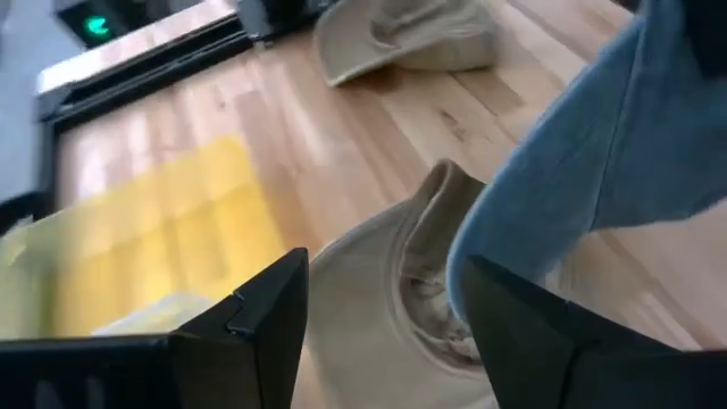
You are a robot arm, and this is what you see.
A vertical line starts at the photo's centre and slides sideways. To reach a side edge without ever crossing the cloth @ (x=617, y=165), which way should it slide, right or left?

left

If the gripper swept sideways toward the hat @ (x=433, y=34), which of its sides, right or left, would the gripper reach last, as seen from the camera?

right

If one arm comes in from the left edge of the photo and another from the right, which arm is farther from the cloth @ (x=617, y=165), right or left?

left

